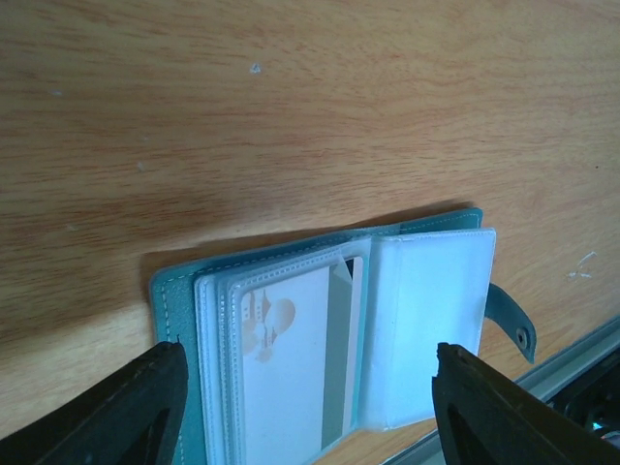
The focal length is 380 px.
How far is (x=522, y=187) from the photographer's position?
212 mm

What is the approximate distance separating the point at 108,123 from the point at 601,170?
1.002 ft

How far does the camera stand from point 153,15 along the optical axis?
95 mm

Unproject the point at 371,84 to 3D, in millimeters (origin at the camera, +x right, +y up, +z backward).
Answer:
(23, 53, -137)

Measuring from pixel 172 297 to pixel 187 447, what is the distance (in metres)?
0.056

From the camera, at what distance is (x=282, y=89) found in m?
0.119

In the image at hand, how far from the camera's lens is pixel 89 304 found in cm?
10.5

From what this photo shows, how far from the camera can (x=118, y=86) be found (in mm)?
95

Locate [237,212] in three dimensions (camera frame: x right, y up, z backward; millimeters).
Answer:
(-22, 5, -122)

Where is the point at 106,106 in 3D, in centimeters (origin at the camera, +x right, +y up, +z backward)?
(-5.1, 3.1, -9.5)

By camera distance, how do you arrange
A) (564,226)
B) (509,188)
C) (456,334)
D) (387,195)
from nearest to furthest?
(387,195) < (456,334) < (509,188) < (564,226)

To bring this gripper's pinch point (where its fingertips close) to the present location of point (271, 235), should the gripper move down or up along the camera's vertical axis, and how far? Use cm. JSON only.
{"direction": "up", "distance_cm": 3.2}

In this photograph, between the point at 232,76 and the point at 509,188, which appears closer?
the point at 232,76

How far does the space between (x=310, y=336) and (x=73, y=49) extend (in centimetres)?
10.9

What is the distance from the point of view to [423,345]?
0.584 ft

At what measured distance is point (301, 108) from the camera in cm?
12.4

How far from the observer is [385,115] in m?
0.144

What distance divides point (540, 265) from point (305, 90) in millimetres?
213

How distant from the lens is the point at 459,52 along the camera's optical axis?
157 millimetres

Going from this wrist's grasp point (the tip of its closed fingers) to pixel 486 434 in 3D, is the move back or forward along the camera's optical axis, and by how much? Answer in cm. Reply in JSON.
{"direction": "back", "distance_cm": 2.7}

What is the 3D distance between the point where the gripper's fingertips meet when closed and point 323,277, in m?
0.041

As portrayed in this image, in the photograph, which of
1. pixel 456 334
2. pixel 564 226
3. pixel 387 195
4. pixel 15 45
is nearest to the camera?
pixel 15 45

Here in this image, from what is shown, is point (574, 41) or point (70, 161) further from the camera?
point (574, 41)

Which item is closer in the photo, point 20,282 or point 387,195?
point 20,282

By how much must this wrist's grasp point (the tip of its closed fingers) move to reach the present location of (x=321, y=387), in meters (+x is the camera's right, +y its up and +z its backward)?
(0.005, -0.027, -0.050)

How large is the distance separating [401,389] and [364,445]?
0.045 metres

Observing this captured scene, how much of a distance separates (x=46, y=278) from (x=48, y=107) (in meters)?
0.043
